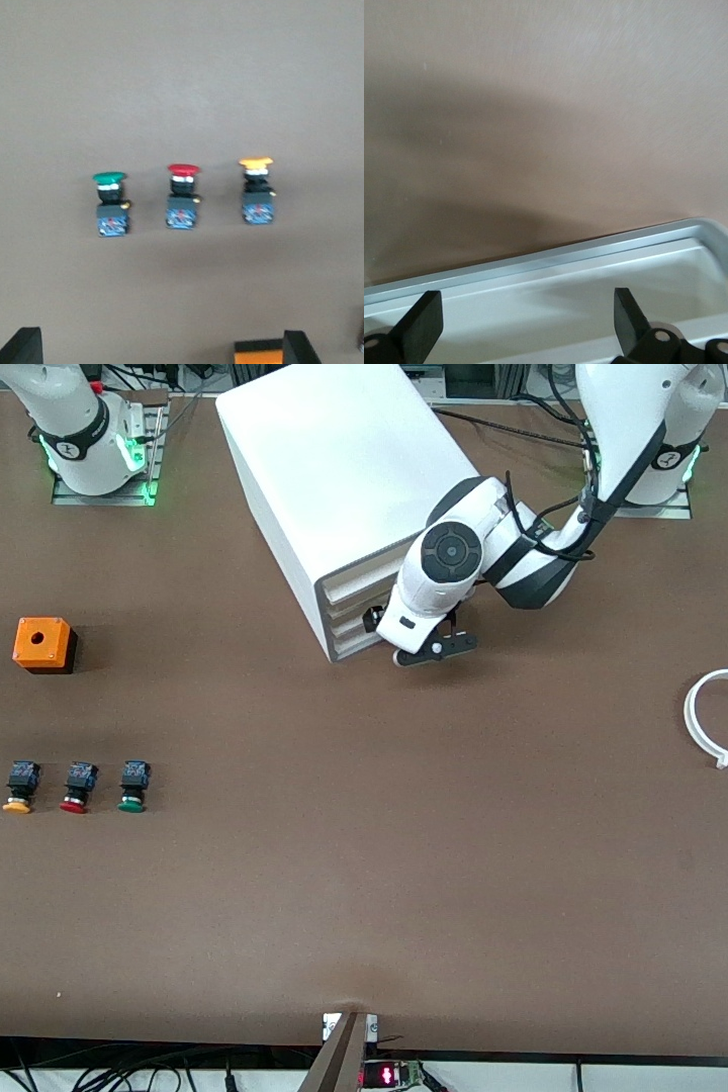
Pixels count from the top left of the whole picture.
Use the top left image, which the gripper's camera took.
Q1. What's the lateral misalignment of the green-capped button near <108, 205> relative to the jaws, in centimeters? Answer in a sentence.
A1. I need to move sideways to line up with the green-capped button near <108, 205>, and the move is 9.0 cm left.

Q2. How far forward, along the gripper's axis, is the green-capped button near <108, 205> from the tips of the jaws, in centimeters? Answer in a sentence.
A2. Along the gripper's pointing direction, the green-capped button near <108, 205> lies ahead of the fingertips by 34.5 cm.

